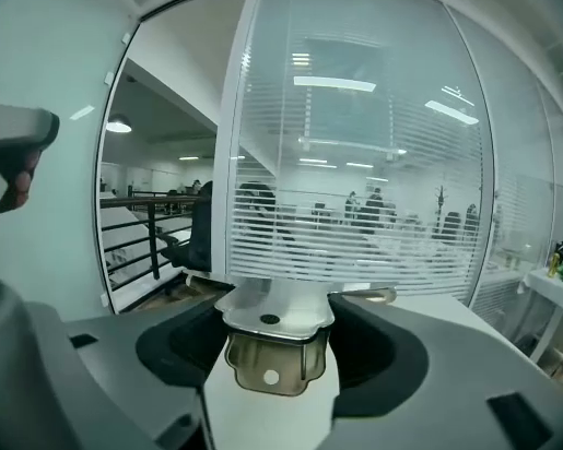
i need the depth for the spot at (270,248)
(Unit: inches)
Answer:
22.2
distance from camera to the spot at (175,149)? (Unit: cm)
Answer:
591.5
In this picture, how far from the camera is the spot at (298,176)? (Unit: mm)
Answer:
523
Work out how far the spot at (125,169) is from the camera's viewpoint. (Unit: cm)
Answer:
464.5
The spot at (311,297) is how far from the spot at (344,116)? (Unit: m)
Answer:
0.586
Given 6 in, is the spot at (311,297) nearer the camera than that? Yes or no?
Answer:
Yes
